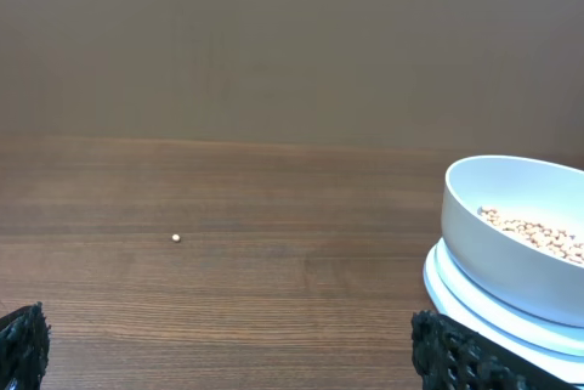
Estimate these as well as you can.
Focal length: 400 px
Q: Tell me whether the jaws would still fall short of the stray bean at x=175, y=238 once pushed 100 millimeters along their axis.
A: yes
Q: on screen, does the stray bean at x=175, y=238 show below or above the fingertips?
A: above
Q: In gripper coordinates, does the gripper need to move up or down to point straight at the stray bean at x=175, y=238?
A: down
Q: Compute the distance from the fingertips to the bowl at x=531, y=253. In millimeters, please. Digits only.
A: 237
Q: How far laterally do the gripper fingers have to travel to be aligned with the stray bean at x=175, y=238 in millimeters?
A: left 66
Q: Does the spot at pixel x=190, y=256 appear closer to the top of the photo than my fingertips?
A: yes
